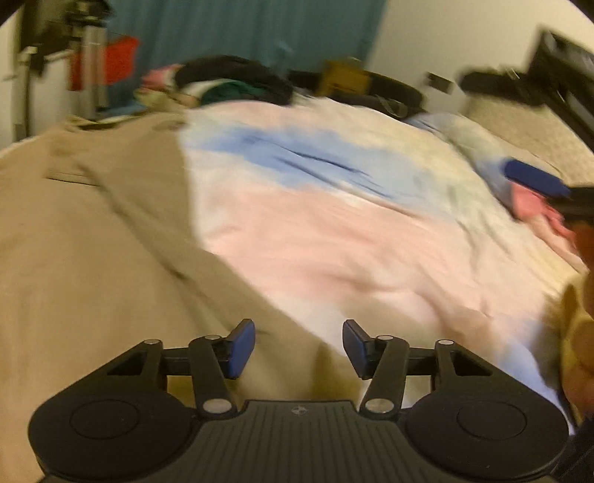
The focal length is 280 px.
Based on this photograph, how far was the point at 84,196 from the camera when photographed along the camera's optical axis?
265 mm

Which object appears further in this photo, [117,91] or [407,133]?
[117,91]

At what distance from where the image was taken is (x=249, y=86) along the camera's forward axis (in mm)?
1089

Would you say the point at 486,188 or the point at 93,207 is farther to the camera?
the point at 486,188

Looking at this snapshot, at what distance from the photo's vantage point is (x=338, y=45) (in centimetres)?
147.9

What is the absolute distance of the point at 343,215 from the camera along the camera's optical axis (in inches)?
13.93

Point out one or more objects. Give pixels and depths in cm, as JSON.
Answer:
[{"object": "tan garment", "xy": [93, 260], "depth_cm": 20.0}, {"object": "pastel bedspread", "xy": [334, 242], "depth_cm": 30.8}]

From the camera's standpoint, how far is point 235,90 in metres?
1.046

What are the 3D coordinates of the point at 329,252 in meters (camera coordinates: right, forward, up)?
(0.032, 0.292, 0.004)

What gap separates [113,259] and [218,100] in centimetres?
110.9

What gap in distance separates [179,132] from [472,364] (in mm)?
543

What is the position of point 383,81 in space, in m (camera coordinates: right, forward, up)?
(0.531, 1.428, 1.108)

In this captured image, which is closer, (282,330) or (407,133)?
(282,330)

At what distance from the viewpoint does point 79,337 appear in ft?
0.496

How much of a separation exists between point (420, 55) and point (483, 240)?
158.9 cm

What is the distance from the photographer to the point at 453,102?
1.242 metres

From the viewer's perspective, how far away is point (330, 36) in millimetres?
1406

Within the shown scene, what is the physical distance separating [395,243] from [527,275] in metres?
0.283
